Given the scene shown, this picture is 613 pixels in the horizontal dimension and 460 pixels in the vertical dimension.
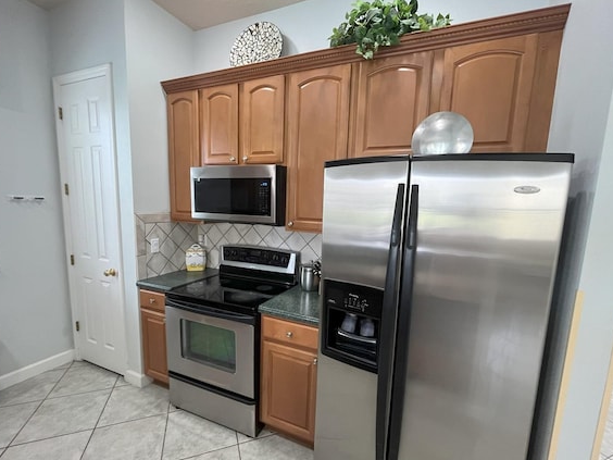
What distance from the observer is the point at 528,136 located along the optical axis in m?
1.37

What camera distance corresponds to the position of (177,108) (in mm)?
2400

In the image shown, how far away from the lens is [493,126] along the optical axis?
56.5 inches

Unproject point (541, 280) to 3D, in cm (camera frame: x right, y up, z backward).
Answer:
(80, -17, -95)

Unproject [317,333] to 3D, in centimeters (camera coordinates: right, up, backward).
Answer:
(7, -59, -160)

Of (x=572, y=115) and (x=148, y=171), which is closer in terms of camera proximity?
(x=572, y=115)

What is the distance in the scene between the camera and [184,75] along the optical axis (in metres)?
2.62

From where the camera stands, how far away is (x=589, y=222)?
0.93 meters

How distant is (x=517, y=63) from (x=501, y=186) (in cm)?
83

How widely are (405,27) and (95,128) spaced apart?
2349 millimetres

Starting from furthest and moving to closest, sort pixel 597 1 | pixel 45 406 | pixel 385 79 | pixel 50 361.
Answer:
pixel 50 361, pixel 45 406, pixel 385 79, pixel 597 1

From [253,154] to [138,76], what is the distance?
1.05m

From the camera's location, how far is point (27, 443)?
1790 mm

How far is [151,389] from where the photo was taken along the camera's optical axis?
2.34 metres

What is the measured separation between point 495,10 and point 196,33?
7.63 ft

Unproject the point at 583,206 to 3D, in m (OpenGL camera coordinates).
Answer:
(0.98, 0.08, -1.00)

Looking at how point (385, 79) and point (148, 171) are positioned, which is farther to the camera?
point (148, 171)

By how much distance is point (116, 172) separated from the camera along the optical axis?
228 cm

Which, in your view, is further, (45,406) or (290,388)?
(45,406)

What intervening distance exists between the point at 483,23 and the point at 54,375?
3921mm

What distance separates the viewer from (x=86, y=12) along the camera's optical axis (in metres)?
2.29

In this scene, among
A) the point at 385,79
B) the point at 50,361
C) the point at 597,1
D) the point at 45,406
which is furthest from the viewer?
the point at 50,361

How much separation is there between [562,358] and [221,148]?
226 centimetres
